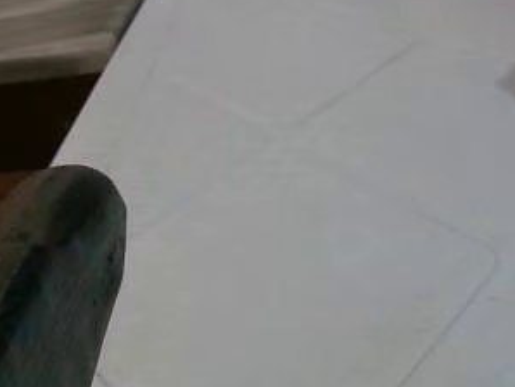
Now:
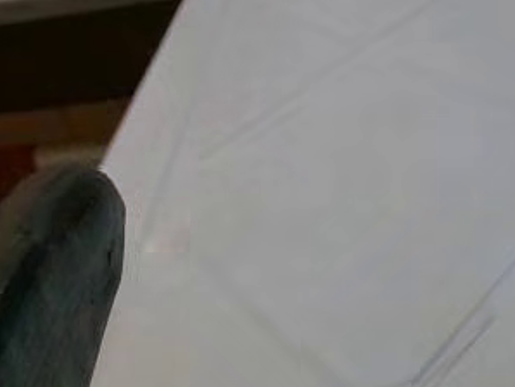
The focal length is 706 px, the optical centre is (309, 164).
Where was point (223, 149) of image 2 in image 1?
hidden
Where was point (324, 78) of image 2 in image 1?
[230, 172]
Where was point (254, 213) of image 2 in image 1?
[148, 320]
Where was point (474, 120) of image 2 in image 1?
[373, 222]
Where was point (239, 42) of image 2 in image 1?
[150, 128]
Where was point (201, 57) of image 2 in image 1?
[110, 144]
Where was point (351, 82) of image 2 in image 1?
[257, 177]
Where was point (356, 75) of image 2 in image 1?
[263, 169]
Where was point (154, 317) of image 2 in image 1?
out of view
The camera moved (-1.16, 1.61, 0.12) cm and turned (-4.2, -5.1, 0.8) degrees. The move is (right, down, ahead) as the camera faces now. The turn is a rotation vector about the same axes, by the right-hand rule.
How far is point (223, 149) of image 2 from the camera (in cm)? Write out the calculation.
In image 1: hidden, so can't triangulate
Estimated depth ≈ 23.9 cm
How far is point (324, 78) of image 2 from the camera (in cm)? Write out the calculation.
In image 1: (230, 172)
Lens distortion: small
Corrected for the turn = (230, 172) rotated by (4.2, 5.1, -0.8) degrees = (293, 121)
Disparity in y = 121 - 78 = 43 px
Pixels from centre = 121 - 164 = -43 px
Depth = (focal length · move down - pixels from centre · move ahead) / disparity = (706 · 1.61 - (-43) · 0.12) / 43 = (1136.66 - (-5.16)) / 43 = 1141.82 / 43 = 26.6 cm
